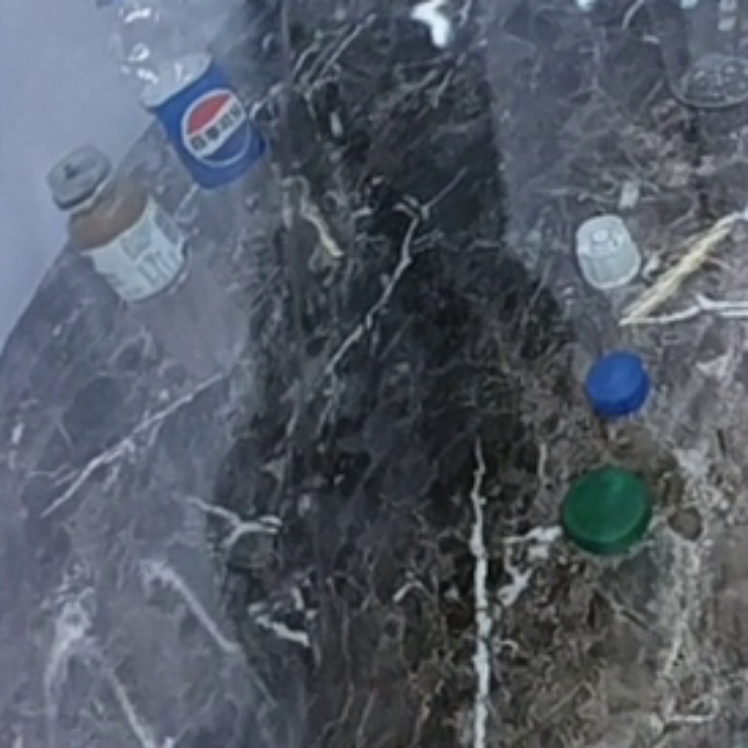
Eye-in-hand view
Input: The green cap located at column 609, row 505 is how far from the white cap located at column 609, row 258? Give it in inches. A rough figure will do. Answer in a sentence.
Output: The distance separating the white cap located at column 609, row 258 and the green cap located at column 609, row 505 is roughly 4 inches.
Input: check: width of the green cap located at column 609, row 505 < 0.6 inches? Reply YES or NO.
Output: NO
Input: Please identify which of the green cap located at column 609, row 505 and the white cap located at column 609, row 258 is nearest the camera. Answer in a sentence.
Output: Comparing the green cap located at column 609, row 505 with the white cap located at column 609, row 258, the nearer to the camera is the green cap.
